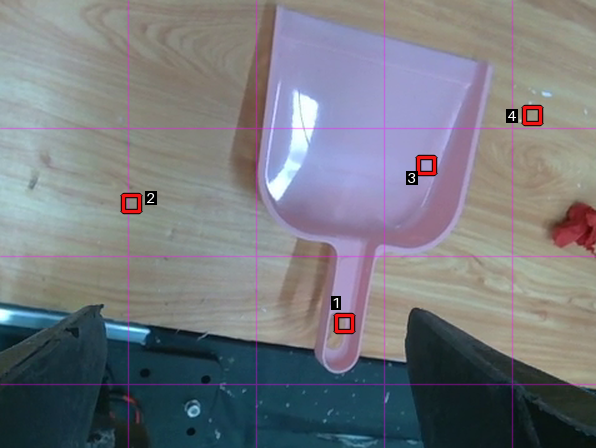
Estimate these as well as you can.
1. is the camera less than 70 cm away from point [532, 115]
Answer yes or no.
yes
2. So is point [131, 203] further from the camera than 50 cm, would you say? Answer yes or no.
no
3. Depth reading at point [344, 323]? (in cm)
~34.0 cm
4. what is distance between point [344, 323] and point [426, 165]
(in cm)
~11.8 cm
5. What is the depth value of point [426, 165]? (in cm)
~36.7 cm
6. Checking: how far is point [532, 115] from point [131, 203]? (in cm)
~27.6 cm
